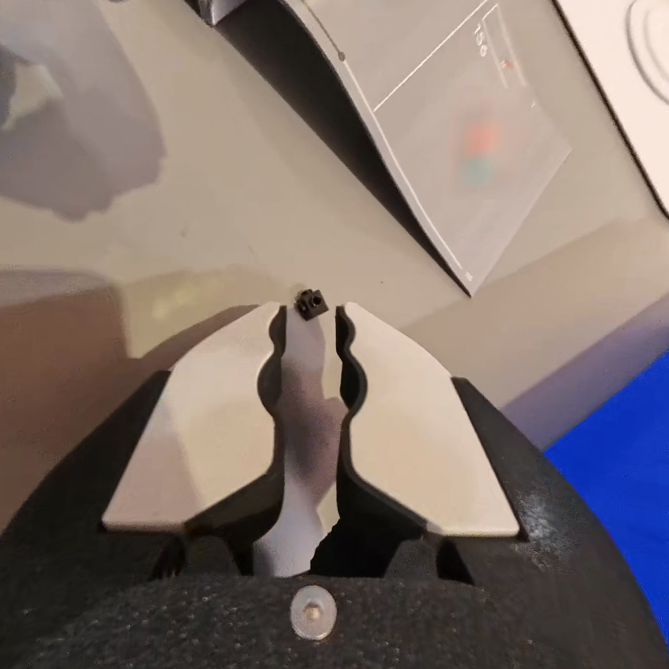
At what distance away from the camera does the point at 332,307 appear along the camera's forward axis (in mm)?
172

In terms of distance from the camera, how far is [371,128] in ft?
0.527

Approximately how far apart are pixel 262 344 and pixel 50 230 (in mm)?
93

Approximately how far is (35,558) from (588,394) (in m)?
0.249

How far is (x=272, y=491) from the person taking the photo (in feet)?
0.245

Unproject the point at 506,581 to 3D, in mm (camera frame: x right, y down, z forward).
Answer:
(24, 35, 59)

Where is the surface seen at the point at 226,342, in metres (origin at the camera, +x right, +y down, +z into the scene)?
(-0.029, 0.002, 0.104)

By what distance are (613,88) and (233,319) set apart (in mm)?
290

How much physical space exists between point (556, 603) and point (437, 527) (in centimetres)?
1.7

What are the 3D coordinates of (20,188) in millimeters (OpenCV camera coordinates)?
(-108, -50, 130)

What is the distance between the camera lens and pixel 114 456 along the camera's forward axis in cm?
7.1

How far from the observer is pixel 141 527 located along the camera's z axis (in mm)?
61

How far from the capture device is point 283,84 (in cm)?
17.6

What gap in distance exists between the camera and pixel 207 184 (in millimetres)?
157

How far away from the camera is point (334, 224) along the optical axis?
17.7cm

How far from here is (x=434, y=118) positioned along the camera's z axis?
0.606 ft

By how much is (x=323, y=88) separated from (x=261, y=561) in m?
0.202

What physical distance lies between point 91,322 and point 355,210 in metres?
0.118
